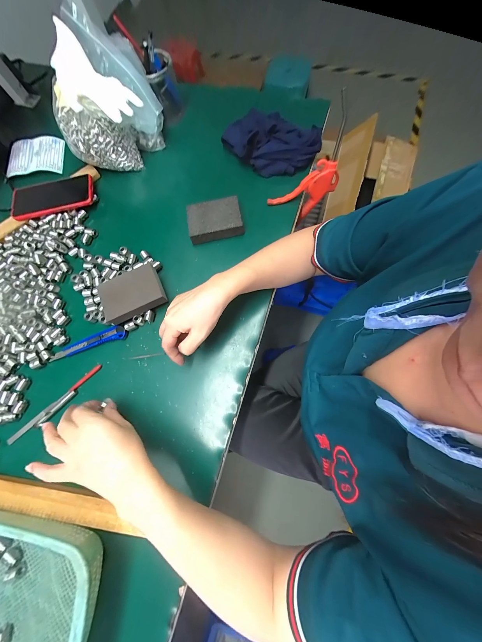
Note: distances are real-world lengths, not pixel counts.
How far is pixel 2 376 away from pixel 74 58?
0.571 m

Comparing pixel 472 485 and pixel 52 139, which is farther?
pixel 52 139

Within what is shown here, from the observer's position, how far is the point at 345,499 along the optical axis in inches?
8.83

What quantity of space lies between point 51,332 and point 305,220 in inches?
21.86

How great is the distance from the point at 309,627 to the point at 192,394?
0.853 ft

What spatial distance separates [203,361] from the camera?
1.224 feet

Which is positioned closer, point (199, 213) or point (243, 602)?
point (243, 602)

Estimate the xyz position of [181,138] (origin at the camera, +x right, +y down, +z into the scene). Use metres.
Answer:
(-0.134, -0.409, 0.508)

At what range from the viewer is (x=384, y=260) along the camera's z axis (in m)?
0.240

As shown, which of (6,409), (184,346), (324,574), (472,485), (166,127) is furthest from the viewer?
(166,127)

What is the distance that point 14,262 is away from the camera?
443 millimetres

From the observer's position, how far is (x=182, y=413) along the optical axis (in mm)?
355

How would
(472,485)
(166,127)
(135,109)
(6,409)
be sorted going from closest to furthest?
(472,485) < (6,409) < (135,109) < (166,127)

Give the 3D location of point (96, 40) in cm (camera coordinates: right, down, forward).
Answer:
(-25.6, -49.6, 40.1)

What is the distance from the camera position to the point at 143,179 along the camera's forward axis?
0.520 meters

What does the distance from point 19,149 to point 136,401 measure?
63.8 centimetres

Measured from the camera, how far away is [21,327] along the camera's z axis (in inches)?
15.81

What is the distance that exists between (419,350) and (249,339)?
231 mm

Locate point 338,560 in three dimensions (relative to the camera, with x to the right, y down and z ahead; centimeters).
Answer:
(8.8, 21.6, 20.5)

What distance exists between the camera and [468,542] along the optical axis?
0.137 metres

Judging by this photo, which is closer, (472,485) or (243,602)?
(472,485)

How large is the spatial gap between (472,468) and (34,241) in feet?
2.203

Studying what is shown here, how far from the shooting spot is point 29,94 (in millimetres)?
581
